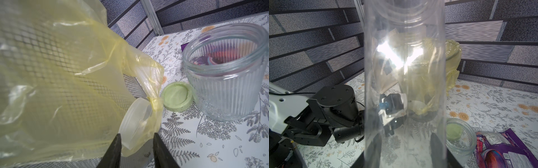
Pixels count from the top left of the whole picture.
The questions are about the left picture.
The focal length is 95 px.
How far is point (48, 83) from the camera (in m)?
0.066
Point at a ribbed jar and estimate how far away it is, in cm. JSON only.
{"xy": [224, 81], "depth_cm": 10.6}
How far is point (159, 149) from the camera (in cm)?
7.2
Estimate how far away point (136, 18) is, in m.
0.563
